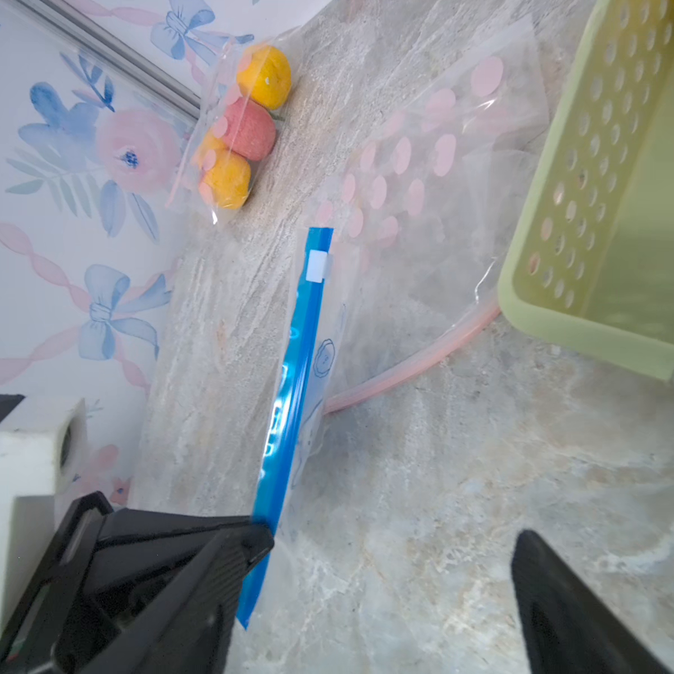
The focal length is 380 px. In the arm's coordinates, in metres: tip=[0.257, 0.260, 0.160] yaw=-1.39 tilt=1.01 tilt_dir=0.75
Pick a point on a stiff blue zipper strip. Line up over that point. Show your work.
Stiff blue zipper strip: at (286, 419)
Going straight down, the gripper lands at: (563, 513)
Offset right in the image ≈ -0.096 m
Offset up in the image ≈ 0.042 m
Image right, in the arm's axes = (cos(yaw), sin(yaw)) = (cos(-1.39), sin(-1.39)) = (0.180, -0.984)
Image up, in the arm's axes = (-sin(yaw), cos(yaw)) = (0.984, 0.180)
Move = offset right · image right + offset up · image up = -0.096 · (0.180, -0.984) + 0.042 · (0.984, 0.180) = (0.024, 0.102) m
Goal = tip + move = (0.257, 0.260) + (0.024, 0.102) = (0.281, 0.362) m
Length of the move = √(0.024² + 0.102²) = 0.105 m
Lined up to begin with (within 0.02 m)? 0.105 ≥ 0.02, so no
